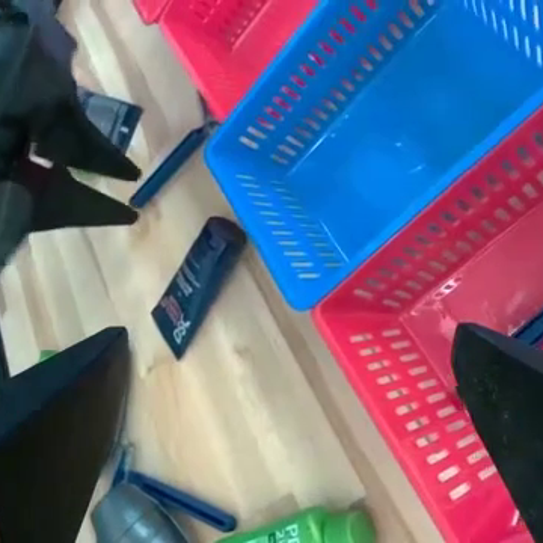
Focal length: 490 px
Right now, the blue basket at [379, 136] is 18.8 centimeters from the gripper tips.
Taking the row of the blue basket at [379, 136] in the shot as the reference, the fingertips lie below it.
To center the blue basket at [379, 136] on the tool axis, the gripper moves 5.7 centimeters to the right and 3.0 centimeters up.
